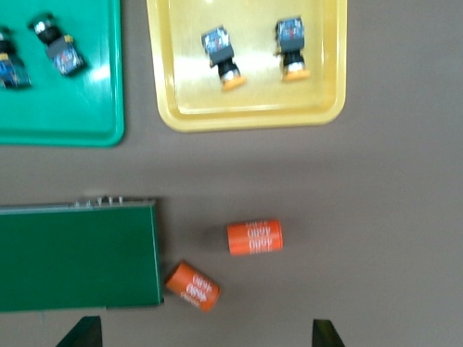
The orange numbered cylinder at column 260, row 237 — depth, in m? Looks like 0.541 metres.
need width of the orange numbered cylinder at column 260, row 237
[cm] It measures about 4.6 centimetres.
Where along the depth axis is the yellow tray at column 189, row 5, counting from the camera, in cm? The yellow tray at column 189, row 5 sits about 49.3 centimetres away.
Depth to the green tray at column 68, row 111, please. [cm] I'd say 51.9 centimetres.
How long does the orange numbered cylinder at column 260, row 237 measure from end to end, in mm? It comes to about 80 millimetres.
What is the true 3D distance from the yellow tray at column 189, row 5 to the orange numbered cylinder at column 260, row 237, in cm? 34.4 centimetres
